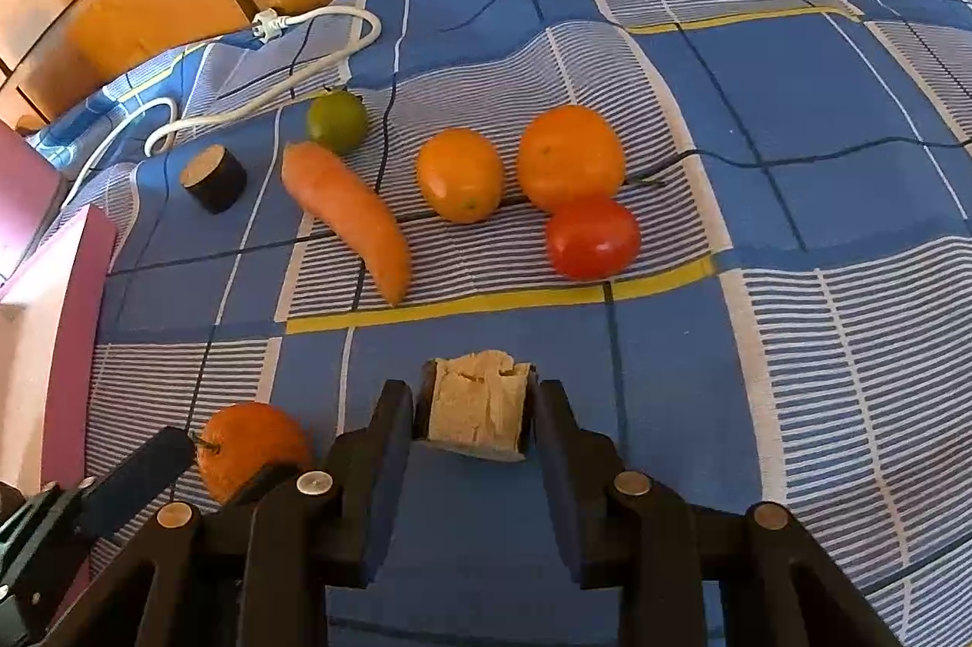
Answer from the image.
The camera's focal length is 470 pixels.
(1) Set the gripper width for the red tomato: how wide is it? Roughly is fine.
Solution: 31 millimetres
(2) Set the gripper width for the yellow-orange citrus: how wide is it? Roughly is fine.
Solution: 34 millimetres
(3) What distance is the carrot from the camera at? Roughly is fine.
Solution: 182 millimetres
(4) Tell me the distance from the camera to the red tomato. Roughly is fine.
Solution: 144 millimetres
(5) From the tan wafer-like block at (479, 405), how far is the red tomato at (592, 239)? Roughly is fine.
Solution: 64 millimetres
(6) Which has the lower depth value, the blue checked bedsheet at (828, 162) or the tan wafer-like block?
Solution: the tan wafer-like block
